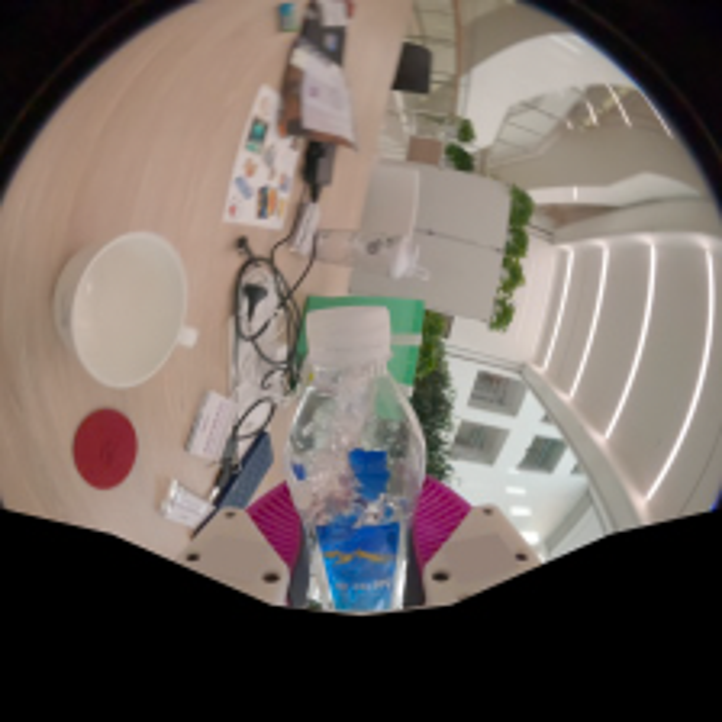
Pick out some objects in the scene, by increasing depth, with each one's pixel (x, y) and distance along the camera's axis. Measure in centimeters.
1. sticker sheet: [262, 175]; 31.3 cm
2. white card: [214, 417]; 34.5 cm
3. dark blue notebook: [240, 491]; 45.1 cm
4. black cable: [291, 372]; 56.1 cm
5. green box: [407, 317]; 56.9 cm
6. green plant: [523, 204]; 229.9 cm
7. green plant: [459, 159]; 240.7 cm
8. green plant: [517, 243]; 249.5 cm
9. green plant: [514, 272]; 261.4 cm
10. green plant: [504, 311]; 275.9 cm
11. green plant: [433, 398]; 445.3 cm

